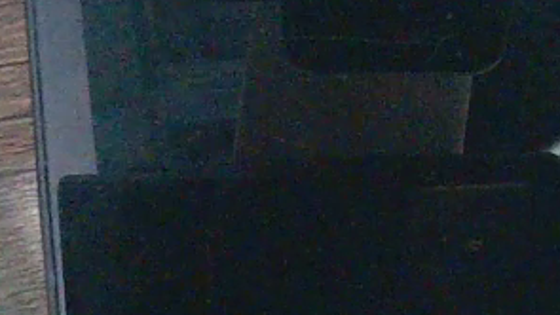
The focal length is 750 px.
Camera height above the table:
9.3 cm
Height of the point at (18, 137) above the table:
0.0 cm
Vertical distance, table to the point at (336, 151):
3.1 cm
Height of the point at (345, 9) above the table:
3.0 cm
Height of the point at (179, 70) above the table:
2.6 cm
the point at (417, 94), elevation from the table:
3.2 cm
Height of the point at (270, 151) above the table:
2.9 cm
